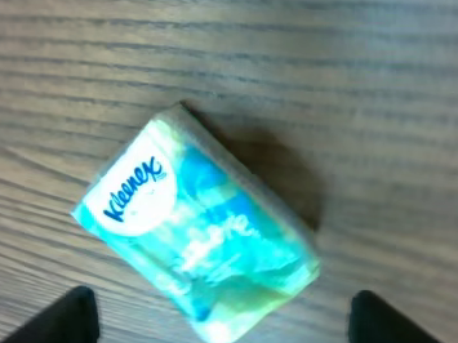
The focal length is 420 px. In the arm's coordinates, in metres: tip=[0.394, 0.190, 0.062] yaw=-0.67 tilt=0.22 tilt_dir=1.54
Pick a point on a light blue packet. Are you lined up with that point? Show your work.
Light blue packet: pixel (177, 208)
Where the gripper would land: (243, 236)
Error right in the image ≈ -0.022 m
Error up in the image ≈ 0.008 m
Image right, in the arm's axes = (cos(yaw), sin(yaw)) = (cos(-0.67), sin(-0.67)) = (0.784, -0.621)
Image up, in the arm's axes = (-sin(yaw), cos(yaw)) = (0.621, 0.784)
Move = error right * image right + error up * image up = -0.022 * (0.784, -0.621) + 0.008 * (0.621, 0.784) = (-0.012, 0.020) m
Goal = tip + move = (0.394, 0.190) + (-0.012, 0.020) = (0.382, 0.210) m
Distance to move = sqrt((-0.012)^2 + 0.020^2) = 0.023 m
Lined up (within 0.02 m)? 0.023 >= 0.02, so no
